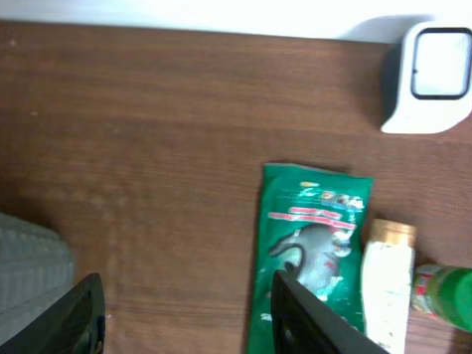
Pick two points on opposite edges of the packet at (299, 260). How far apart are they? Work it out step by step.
True span: about 12.8 cm
Endpoints: (257, 258), (360, 265)
Span in the image = sqrt((360 - 257)^2 + (265 - 258)^2) = 103 px
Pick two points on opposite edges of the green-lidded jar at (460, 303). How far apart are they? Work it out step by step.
True span: about 6.2 cm
Endpoints: (457, 326), (465, 268)
Span in the image = sqrt((465 - 457)^2 + (326 - 268)^2) = 59 px
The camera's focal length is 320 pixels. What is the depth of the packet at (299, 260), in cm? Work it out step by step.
Depth = focal length * true span / span in the image = 320 * 12.8 / 103 = 39.8 cm
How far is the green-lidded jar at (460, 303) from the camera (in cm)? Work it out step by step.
Depth = focal length * true span / span in the image = 320 * 6.2 / 59 = 33.6 cm
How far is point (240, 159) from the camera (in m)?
0.458
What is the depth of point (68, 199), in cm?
45.5
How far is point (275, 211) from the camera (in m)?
0.426
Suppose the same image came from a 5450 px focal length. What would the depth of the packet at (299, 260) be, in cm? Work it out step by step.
Depth = focal length * true span / span in the image = 5450 * 12.8 / 103 = 677.3 cm
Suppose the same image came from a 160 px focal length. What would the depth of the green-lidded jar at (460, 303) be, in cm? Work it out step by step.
Depth = focal length * true span / span in the image = 160 * 6.2 / 59 = 16.8 cm
